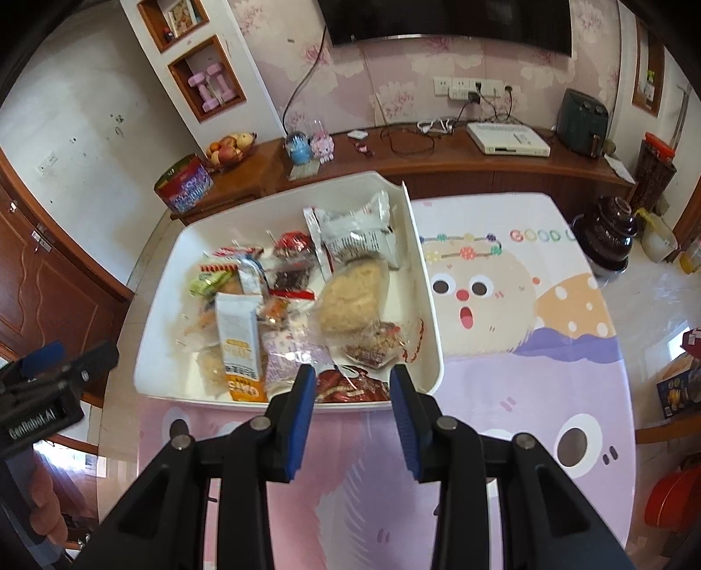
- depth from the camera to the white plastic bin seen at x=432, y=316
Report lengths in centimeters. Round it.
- The camera sees the white plastic bin seen at x=432, y=316 at a depth of 18 centimeters.
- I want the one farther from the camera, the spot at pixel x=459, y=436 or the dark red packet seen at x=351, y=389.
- For the spot at pixel x=459, y=436 versus the dark red packet seen at x=351, y=389, the deeper object is the dark red packet seen at x=351, y=389.
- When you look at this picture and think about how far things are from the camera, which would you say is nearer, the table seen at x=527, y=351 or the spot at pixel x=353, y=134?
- In the depth comparison of the table seen at x=527, y=351 and the spot at pixel x=353, y=134, the closer one is the table seen at x=527, y=351.
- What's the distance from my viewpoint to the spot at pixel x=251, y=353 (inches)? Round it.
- The depth of the spot at pixel x=251, y=353 is 9 inches.
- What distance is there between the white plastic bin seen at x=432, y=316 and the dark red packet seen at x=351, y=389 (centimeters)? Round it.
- The direct distance between the white plastic bin seen at x=432, y=316 and the dark red packet seen at x=351, y=389 works out to 9 centimeters.
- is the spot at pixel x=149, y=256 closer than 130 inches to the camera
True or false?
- True.
